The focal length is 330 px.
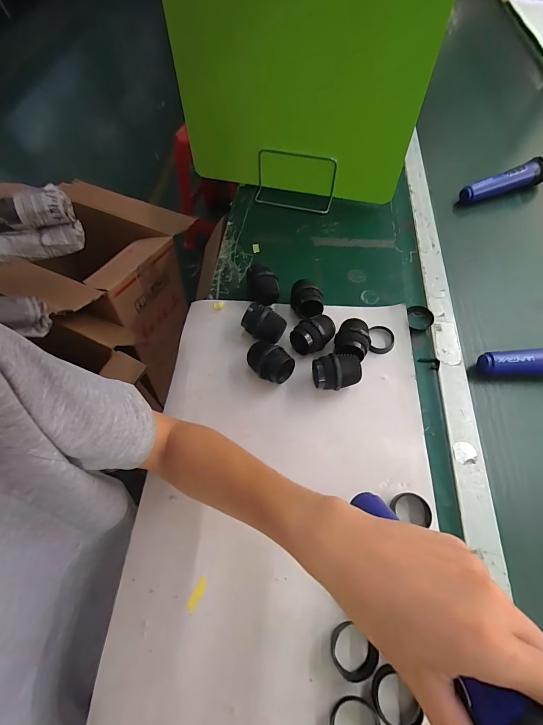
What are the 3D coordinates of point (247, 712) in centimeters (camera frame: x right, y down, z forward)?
(-2.2, 31.8, 30.1)

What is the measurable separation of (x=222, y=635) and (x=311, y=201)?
684 millimetres

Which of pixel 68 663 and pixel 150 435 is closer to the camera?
pixel 150 435

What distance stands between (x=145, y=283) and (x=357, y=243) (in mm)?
582

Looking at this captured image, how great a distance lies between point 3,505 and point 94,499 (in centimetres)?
7.1

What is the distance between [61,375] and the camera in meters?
0.271

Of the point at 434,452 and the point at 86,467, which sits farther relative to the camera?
the point at 434,452

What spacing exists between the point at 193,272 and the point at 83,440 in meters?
1.436

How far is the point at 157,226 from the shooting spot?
1058mm

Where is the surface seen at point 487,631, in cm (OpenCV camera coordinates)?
(9.9, 12.3, 15.2)

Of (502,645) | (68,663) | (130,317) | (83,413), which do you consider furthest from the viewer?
(130,317)

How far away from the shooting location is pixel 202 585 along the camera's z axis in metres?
0.352

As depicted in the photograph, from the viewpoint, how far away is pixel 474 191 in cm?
64.2

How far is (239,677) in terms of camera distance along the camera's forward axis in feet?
1.033

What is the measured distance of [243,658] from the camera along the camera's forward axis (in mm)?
322

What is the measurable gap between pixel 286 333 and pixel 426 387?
211 millimetres

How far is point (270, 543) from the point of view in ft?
1.217

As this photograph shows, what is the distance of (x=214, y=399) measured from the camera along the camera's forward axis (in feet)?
1.506

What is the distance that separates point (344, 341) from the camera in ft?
1.459

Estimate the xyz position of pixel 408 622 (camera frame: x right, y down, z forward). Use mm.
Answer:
(69, 130, 166)

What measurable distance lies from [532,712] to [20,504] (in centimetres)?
38.2

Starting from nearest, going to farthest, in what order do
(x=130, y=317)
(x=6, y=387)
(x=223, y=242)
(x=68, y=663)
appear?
(x=6, y=387), (x=68, y=663), (x=223, y=242), (x=130, y=317)

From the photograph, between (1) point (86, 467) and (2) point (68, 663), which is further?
(2) point (68, 663)
